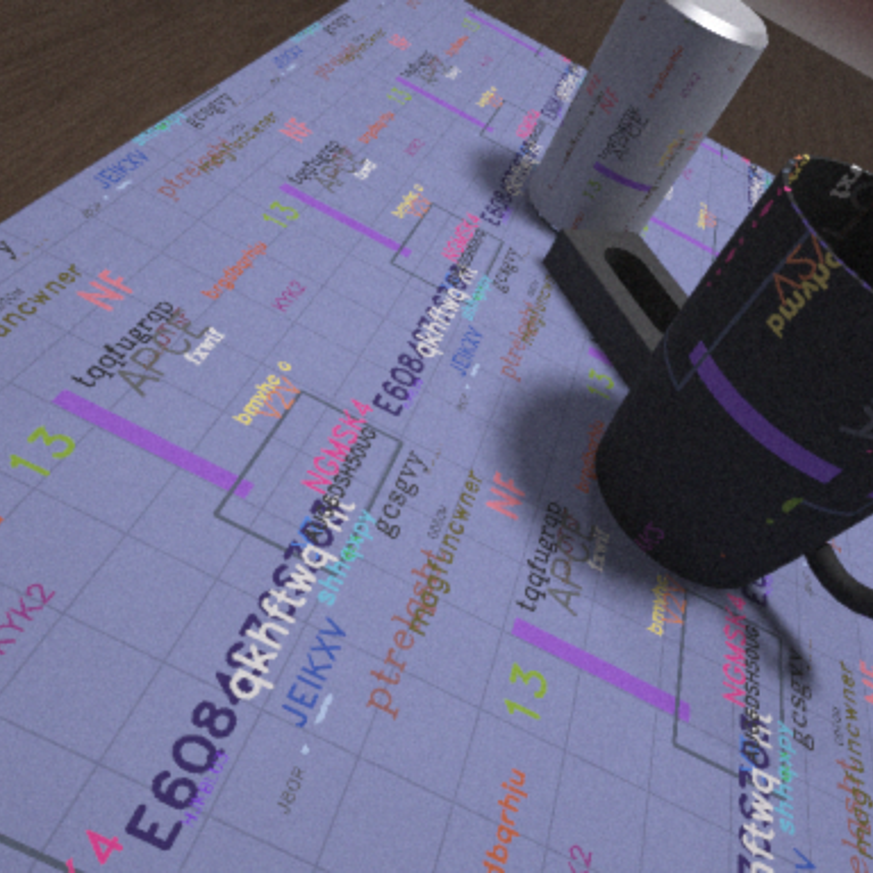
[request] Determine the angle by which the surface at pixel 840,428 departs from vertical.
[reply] 2 deg
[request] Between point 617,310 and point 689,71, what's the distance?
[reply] 10.7 centimeters
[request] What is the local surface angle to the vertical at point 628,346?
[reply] 1 deg
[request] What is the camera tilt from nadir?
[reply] 46 deg
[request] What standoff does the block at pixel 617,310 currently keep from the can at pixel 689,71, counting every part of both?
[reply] 0.4 centimeters
